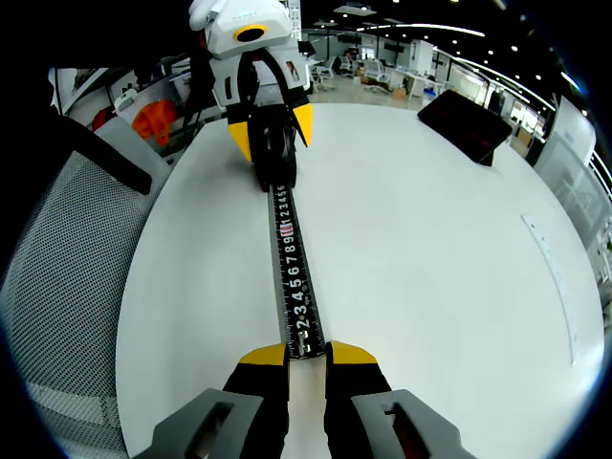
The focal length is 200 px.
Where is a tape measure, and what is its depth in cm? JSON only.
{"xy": [304, 339], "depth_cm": 11.7}
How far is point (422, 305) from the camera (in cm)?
14.0
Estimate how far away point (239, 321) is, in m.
0.139
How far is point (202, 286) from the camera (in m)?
0.156
